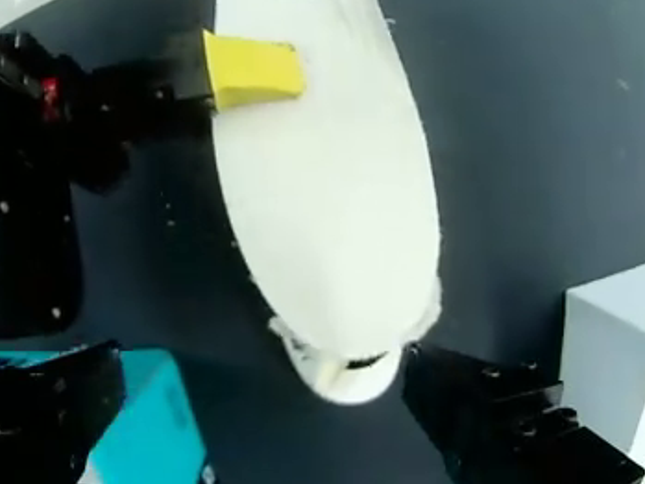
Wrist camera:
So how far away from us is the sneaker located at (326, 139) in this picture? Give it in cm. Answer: From the lens, the sneaker located at (326, 139) is about 14.4 centimeters away.
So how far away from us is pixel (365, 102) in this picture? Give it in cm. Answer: From the lens, pixel (365, 102) is about 14.6 centimeters away.
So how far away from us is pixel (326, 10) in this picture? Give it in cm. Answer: From the lens, pixel (326, 10) is about 14.4 centimeters away.
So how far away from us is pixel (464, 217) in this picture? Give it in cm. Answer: From the lens, pixel (464, 217) is about 32.2 centimeters away.
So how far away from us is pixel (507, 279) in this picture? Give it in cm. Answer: From the lens, pixel (507, 279) is about 33.1 centimeters away.
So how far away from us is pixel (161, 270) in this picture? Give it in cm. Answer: From the lens, pixel (161, 270) is about 32.9 centimeters away.
